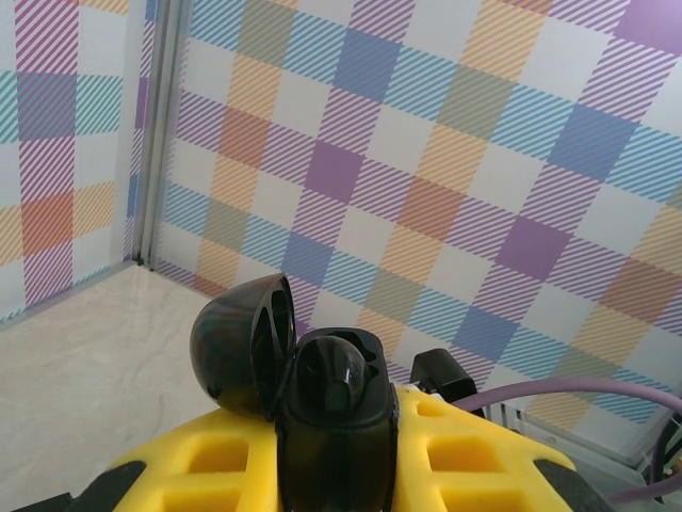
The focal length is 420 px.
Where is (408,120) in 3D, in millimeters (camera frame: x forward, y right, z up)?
(662, 117, 218)

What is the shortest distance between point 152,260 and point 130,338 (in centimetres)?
27.8

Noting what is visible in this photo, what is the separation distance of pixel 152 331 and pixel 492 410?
610 millimetres

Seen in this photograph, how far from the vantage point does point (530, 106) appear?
1.992 feet

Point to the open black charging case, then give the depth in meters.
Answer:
[334, 374], 0.068 meters

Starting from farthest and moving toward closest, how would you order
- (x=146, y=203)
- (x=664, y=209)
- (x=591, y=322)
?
(x=146, y=203), (x=591, y=322), (x=664, y=209)

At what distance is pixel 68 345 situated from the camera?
600 mm

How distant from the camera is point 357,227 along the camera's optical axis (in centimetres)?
74.8

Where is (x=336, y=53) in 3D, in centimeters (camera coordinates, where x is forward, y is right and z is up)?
(65.7, 0.2, 32.1)

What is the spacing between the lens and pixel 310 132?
2.339 feet

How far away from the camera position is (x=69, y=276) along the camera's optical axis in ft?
2.370

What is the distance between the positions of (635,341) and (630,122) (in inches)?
13.86

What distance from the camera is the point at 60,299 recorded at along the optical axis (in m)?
0.686

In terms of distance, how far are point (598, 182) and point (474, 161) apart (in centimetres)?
18.1

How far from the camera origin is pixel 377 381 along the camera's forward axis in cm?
7.7

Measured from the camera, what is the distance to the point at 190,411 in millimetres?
564

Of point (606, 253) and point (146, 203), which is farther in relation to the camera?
point (146, 203)

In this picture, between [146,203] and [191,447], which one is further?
[146,203]
